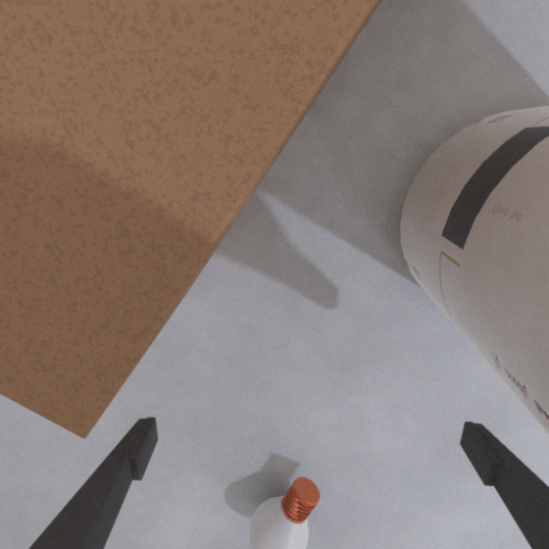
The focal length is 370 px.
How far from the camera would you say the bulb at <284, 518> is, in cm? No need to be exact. About 17 centimeters.
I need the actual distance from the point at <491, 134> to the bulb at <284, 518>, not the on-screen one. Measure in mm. Approximately 174 millimeters.
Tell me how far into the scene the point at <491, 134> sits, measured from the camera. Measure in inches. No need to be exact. The point at <491, 134> sits about 4 inches away.
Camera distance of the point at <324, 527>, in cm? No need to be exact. Its depth is about 20 centimeters.
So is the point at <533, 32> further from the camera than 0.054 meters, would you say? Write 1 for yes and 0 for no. 1
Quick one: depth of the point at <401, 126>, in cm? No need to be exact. It's 13 centimeters away.
